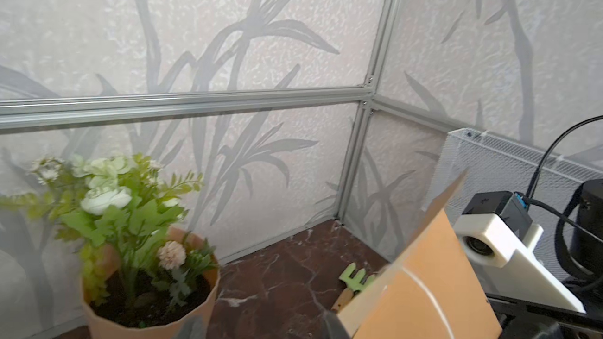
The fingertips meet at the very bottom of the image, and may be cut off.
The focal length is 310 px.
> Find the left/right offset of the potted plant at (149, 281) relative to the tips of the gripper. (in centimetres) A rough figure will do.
17 centimetres to the left
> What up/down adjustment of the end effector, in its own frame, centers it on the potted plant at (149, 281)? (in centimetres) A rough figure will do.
30 centimetres down
